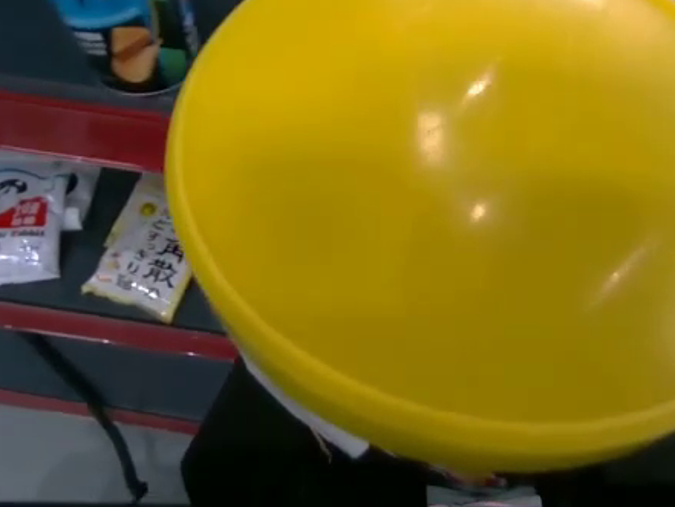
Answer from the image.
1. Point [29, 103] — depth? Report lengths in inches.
12.9 in.
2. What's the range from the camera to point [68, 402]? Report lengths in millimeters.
1036 mm.
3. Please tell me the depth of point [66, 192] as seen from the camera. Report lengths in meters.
0.750 m.
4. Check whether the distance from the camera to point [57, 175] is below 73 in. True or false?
True.
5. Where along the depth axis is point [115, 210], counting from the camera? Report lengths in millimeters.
776 mm.
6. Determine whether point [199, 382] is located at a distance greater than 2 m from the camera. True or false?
False.
